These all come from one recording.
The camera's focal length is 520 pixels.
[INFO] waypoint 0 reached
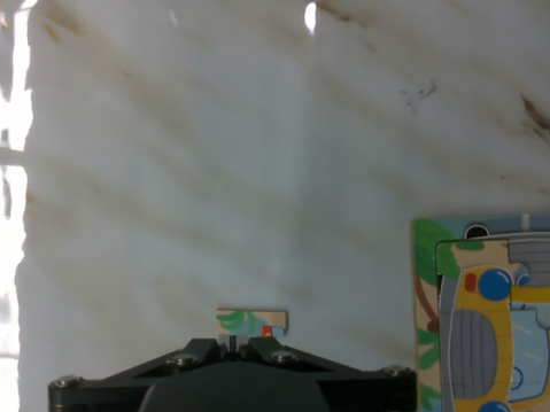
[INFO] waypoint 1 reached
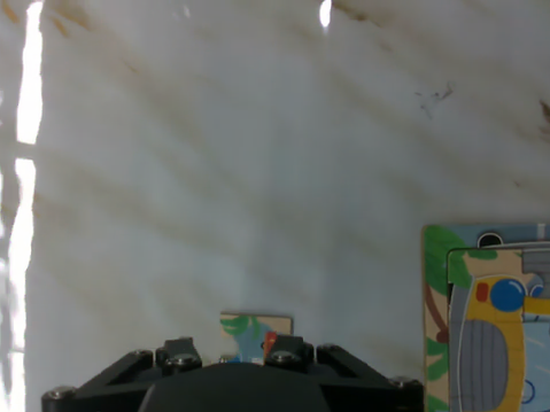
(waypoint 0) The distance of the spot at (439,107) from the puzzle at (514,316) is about 0.126 m.
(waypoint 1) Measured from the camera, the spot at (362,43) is 0.295 m away.
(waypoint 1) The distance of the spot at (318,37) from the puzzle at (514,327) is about 0.194 m.
